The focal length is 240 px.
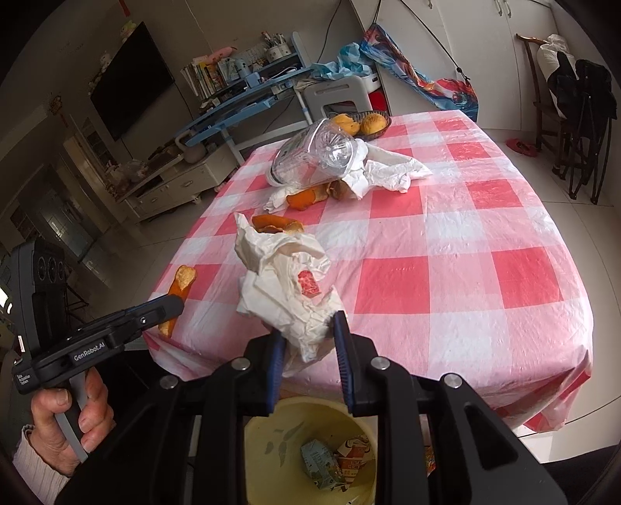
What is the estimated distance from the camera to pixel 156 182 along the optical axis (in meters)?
1.69

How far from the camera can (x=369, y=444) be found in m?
0.37

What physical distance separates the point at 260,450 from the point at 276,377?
0.36 meters

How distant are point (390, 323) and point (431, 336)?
0.03 metres

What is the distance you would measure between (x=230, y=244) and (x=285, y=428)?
1.056 ft

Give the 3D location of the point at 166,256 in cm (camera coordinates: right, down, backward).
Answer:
(-93.6, -2.6, -135.5)

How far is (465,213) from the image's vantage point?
18.8 cm

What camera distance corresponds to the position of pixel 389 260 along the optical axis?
0.19 m

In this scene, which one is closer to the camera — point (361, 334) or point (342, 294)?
point (361, 334)

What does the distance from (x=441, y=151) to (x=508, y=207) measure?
0.14 metres

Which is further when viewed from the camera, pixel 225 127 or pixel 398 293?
pixel 225 127

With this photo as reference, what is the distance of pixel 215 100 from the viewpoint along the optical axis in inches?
46.62

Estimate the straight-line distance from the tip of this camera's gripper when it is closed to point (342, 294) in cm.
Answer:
6.2

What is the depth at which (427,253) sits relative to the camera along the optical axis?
178 millimetres

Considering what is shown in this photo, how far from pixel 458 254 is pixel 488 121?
128.5cm

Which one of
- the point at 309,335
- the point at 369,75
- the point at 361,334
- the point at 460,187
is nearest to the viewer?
the point at 309,335

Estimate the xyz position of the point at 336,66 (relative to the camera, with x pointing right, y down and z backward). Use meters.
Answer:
(0.127, -0.942, -0.869)

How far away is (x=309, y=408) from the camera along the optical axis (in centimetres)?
32.2

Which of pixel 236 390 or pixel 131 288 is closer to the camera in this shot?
pixel 236 390

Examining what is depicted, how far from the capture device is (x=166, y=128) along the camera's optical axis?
156.9 cm

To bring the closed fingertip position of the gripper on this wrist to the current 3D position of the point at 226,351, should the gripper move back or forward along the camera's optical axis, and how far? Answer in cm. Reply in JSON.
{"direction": "forward", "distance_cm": 5.6}

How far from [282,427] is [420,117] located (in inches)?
24.49

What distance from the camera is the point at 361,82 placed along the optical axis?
853 millimetres

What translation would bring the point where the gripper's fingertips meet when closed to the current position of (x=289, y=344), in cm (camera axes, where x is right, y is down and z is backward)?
(-1.1, 0.3, 2.0)

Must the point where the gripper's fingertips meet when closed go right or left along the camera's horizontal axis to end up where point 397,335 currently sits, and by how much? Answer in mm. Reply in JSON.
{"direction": "right", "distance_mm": 56}

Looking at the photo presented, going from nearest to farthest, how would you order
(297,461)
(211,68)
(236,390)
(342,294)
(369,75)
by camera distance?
(236,390) → (342,294) → (297,461) → (369,75) → (211,68)

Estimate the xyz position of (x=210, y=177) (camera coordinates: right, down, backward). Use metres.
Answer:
(-0.670, -0.560, -1.441)
